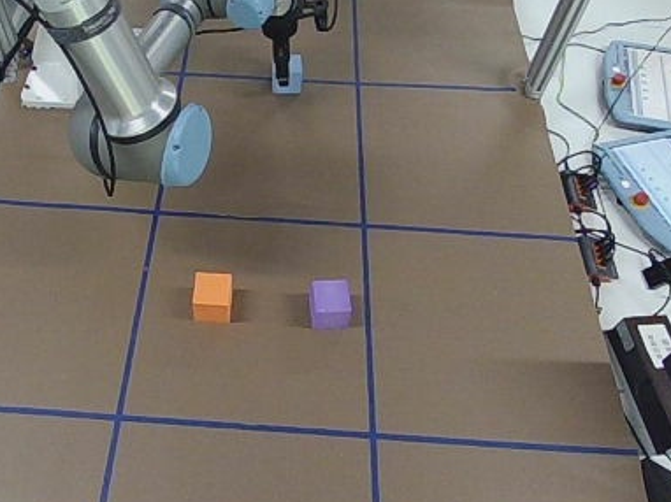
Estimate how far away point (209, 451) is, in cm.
98.6
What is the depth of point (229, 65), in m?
1.499
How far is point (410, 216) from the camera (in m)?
1.249
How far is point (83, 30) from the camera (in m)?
0.741
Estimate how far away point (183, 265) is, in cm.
117.9
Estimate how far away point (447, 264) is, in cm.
118.6
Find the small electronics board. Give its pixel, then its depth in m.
(594, 234), 1.298 m
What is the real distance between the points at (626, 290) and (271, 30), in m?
0.865
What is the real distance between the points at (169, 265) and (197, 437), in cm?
32.2
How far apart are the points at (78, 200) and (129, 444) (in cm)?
49.5
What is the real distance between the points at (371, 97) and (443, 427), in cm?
74.3
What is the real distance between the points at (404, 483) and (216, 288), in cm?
41.5
